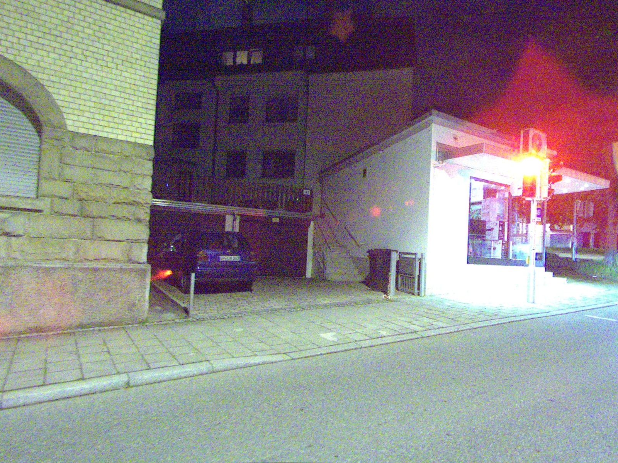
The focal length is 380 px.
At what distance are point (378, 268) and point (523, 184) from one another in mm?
3836

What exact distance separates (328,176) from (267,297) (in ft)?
29.7

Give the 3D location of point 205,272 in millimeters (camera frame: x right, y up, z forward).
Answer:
(-2216, -852, 8031)

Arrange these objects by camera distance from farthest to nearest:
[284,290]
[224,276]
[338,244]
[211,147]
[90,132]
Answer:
1. [211,147]
2. [338,244]
3. [284,290]
4. [224,276]
5. [90,132]

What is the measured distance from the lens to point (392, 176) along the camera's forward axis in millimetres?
10981

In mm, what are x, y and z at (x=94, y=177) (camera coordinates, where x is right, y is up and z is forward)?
(-3104, 749, 5357)

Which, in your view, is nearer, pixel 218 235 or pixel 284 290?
pixel 218 235

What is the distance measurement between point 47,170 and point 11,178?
1.65 ft

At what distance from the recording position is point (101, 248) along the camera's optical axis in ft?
17.7

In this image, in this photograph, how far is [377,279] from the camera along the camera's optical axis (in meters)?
10.2

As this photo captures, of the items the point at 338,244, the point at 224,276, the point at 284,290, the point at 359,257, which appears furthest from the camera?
the point at 338,244

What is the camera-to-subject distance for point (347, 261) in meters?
13.2

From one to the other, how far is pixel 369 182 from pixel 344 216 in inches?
84.4

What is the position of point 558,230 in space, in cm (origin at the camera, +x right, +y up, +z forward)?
(3103, 9, 4922)

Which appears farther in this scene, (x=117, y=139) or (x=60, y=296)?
(x=117, y=139)

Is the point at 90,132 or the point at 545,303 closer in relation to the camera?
the point at 90,132

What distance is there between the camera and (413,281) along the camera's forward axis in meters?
9.59

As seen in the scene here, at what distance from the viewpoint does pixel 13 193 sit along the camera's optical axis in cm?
495

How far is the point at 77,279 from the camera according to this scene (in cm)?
519

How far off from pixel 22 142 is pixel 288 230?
939 cm

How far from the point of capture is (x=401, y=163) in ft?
34.6

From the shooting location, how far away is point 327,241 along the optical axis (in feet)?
48.6

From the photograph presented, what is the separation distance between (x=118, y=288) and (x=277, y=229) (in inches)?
330
